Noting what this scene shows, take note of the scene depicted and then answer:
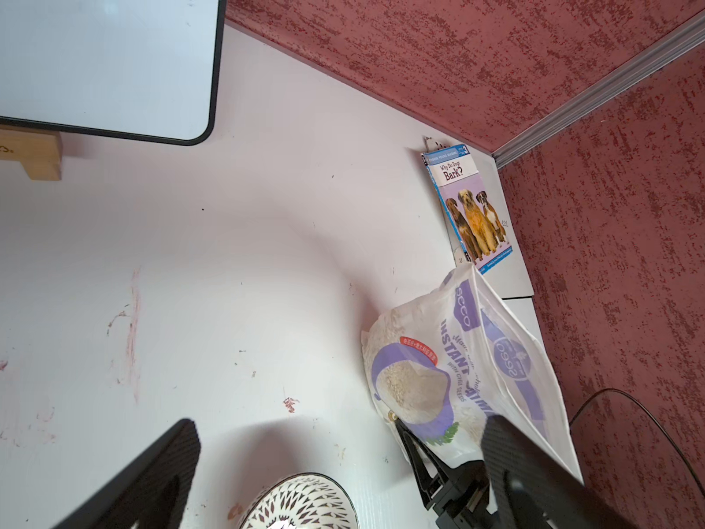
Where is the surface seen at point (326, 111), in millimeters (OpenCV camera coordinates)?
(-42, -229, 472)

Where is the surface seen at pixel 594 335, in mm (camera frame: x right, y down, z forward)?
(491, 135, 626)

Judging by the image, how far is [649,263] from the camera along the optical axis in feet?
1.867

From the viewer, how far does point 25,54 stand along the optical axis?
188mm

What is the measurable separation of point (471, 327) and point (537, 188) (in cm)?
67.7

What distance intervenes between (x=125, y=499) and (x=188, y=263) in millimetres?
263

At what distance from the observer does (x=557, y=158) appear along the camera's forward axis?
0.712 metres

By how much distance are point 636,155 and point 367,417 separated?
0.691 m

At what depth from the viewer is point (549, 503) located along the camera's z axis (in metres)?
0.069

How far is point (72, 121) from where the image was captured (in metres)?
0.223

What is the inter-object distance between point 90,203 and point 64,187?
0.022 m

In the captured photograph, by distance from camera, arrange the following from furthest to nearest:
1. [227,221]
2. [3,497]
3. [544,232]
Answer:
[544,232] > [227,221] > [3,497]

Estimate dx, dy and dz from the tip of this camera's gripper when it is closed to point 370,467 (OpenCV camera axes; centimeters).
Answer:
(2.4, 16.8, 24.8)

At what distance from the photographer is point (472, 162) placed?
24.20 inches

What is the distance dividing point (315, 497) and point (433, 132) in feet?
2.045

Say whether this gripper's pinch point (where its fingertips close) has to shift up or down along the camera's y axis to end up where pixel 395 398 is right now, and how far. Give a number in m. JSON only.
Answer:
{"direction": "down", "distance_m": 0.073}

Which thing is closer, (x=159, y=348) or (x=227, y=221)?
(x=159, y=348)

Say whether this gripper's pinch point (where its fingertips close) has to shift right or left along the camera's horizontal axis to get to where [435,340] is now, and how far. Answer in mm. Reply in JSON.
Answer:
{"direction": "right", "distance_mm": 71}

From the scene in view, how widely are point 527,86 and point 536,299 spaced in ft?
1.438

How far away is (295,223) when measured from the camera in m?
0.380

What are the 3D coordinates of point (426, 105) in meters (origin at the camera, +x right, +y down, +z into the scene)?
(0.157, -0.318, 0.639)

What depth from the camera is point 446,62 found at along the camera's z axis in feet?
1.804

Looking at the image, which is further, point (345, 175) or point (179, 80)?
point (345, 175)

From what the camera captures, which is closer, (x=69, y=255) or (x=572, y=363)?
(x=69, y=255)

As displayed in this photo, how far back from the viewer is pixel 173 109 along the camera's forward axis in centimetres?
25.1

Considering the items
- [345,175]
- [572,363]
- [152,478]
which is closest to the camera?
[152,478]

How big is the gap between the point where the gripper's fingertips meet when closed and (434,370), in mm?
174
